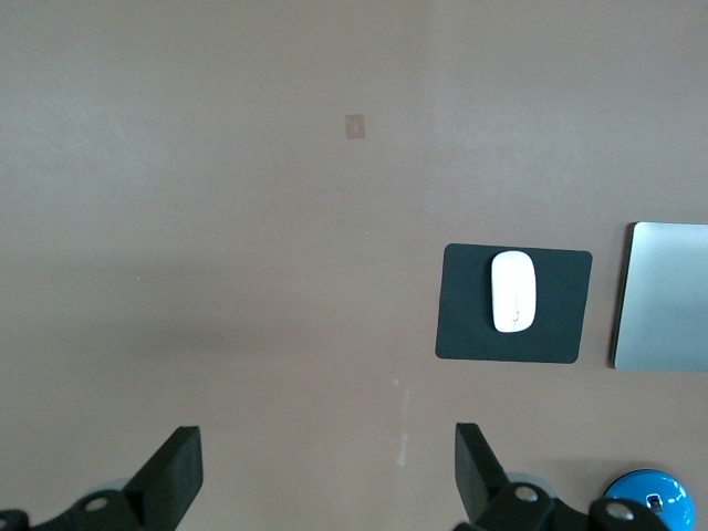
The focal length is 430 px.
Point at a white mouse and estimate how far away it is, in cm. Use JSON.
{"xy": [512, 266], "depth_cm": 56.5}
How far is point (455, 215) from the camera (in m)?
0.567
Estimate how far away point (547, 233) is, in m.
0.575
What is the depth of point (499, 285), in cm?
56.6
